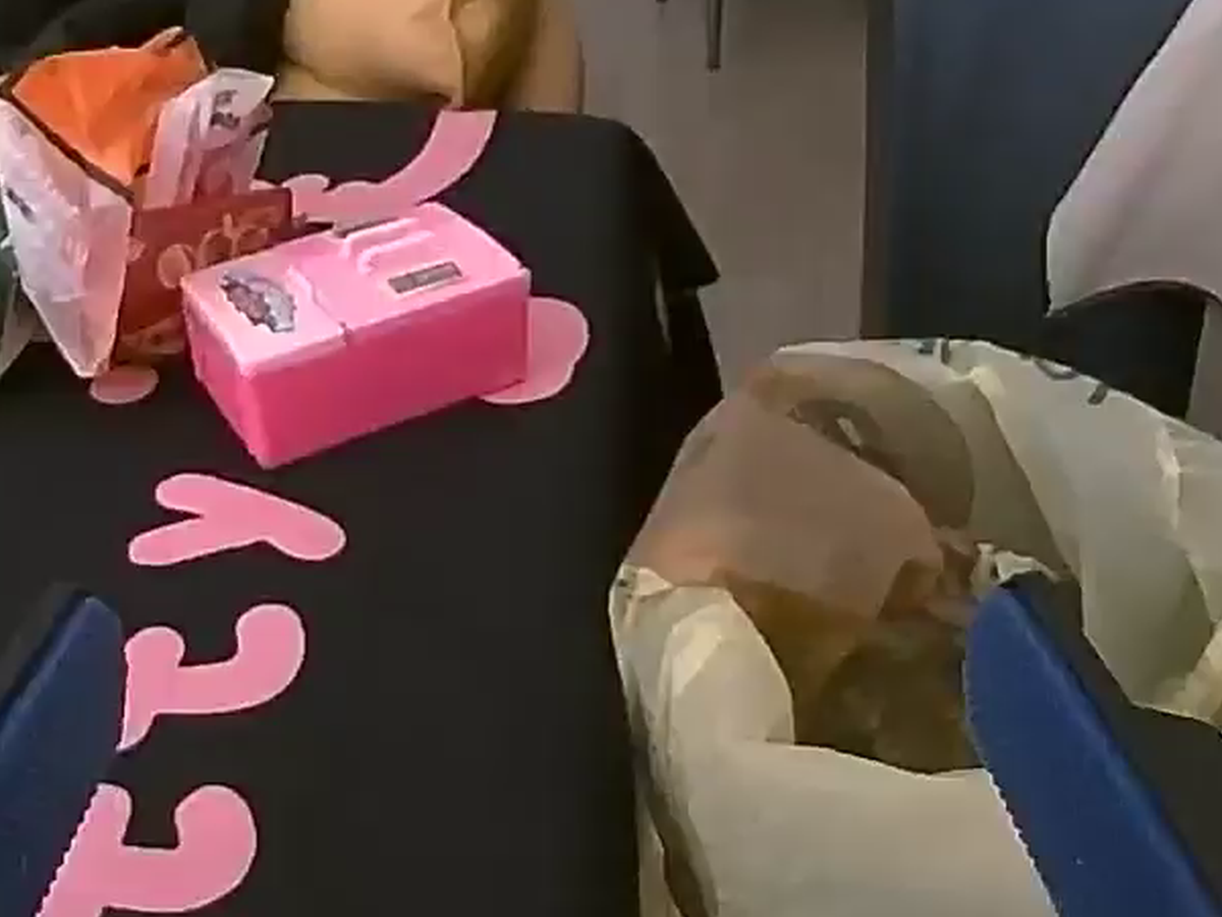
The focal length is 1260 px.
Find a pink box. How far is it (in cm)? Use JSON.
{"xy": [332, 339], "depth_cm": 41.0}
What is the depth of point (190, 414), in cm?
44.8
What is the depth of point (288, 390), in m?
0.407
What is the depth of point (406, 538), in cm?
38.6
